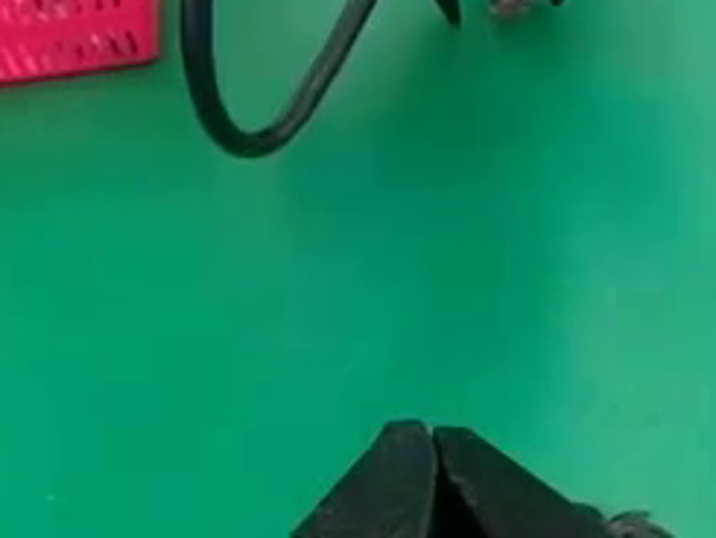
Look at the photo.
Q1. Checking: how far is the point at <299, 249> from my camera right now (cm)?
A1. Roughly 32 cm

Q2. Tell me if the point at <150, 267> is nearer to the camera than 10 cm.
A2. No

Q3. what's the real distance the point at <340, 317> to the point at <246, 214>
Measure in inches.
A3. Roughly 2 in

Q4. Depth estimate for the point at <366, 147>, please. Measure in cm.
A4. Roughly 35 cm

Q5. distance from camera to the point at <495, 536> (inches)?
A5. Roughly 3 in

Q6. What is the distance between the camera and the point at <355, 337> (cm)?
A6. Roughly 29 cm

